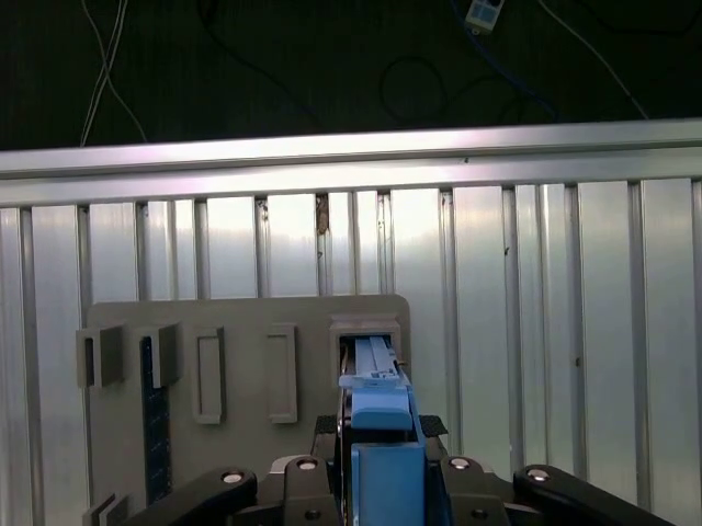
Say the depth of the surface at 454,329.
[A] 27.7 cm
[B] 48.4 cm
[A]
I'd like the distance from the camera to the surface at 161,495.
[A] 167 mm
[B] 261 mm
[B]
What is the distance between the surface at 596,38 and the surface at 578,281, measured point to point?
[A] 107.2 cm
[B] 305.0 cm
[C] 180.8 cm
[A]
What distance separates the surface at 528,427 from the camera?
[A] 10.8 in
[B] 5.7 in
[A]
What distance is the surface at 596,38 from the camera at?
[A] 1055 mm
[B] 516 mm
[A]
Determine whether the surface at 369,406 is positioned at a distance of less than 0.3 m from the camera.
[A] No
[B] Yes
[B]
